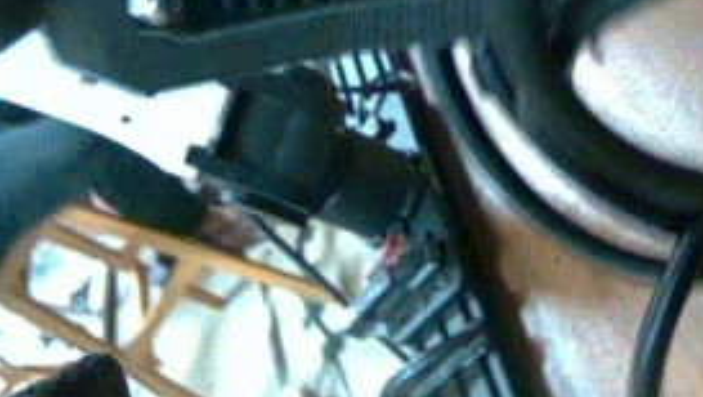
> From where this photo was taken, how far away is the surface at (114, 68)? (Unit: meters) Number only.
0.145
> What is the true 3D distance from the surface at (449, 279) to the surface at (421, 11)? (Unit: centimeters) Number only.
39.8
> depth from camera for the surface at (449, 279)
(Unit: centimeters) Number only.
50.3
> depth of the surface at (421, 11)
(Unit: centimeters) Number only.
11.5
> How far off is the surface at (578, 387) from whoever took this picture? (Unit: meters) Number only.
0.436
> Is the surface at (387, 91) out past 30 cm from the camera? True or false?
true
